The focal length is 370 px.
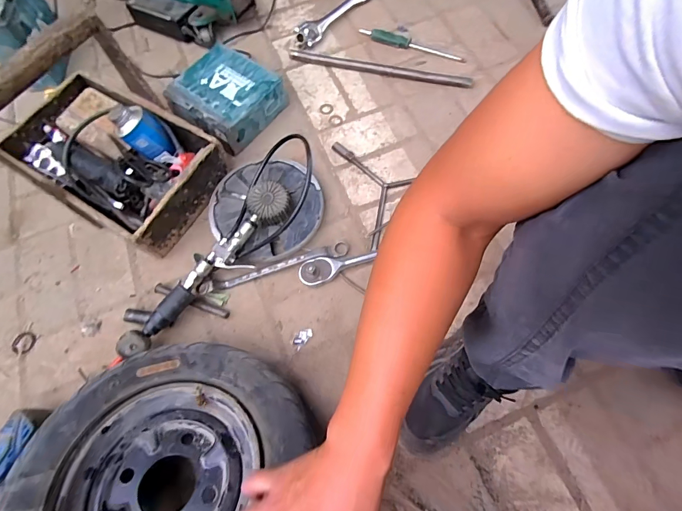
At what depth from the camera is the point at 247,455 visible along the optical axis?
0.454m

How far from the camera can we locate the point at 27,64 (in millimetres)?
461

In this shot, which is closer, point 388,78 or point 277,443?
point 277,443

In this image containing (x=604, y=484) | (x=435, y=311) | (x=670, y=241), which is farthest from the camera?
(x=604, y=484)

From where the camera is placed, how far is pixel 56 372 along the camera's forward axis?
58.1cm

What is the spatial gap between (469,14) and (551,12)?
0.616 ft

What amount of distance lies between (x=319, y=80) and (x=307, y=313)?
20.46 inches

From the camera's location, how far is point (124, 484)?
428mm

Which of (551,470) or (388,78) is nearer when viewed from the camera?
(551,470)

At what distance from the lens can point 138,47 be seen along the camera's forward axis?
0.858m

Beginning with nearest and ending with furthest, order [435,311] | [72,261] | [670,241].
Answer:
1. [670,241]
2. [435,311]
3. [72,261]

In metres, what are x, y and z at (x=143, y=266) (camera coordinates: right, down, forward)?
(-0.349, 0.018, 0.645)

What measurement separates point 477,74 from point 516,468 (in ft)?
2.422

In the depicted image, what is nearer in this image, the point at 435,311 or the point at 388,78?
the point at 435,311

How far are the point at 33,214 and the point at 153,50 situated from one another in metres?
0.463

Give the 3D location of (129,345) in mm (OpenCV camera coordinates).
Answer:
(-310, 130, 540)

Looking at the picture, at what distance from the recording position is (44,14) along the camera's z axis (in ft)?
2.522

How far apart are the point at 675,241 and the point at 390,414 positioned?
0.215 metres

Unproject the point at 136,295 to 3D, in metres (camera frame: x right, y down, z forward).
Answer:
(-0.349, 0.066, 0.626)

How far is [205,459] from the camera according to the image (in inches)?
17.81

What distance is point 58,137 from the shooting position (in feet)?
2.212

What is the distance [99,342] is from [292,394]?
0.349 m

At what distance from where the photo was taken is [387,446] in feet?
0.958
